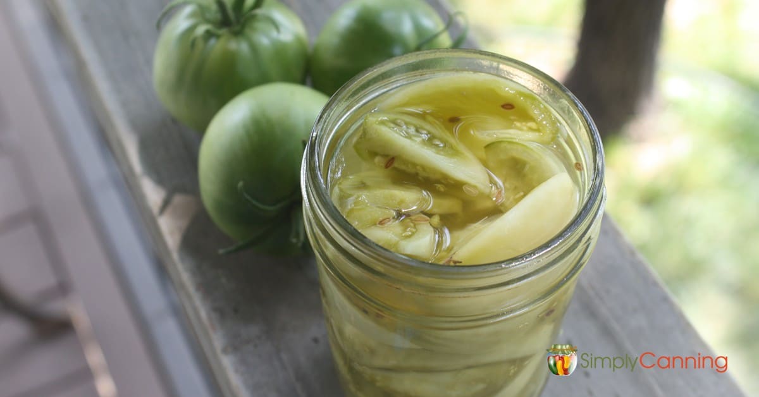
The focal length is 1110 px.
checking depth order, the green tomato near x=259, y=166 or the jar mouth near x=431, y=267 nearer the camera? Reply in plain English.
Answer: The jar mouth is nearer the lens.
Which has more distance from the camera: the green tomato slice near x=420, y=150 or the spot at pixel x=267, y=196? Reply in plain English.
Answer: That would be the spot at pixel x=267, y=196.
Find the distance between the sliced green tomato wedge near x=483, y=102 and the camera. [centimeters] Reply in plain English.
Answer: 31.3 cm from the camera.
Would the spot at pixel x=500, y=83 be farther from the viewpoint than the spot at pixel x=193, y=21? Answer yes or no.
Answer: No
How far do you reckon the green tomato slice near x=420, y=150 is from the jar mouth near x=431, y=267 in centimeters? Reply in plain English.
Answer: Roughly 4.3 cm.
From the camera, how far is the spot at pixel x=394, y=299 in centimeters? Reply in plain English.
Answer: I'd say 28.4 cm.
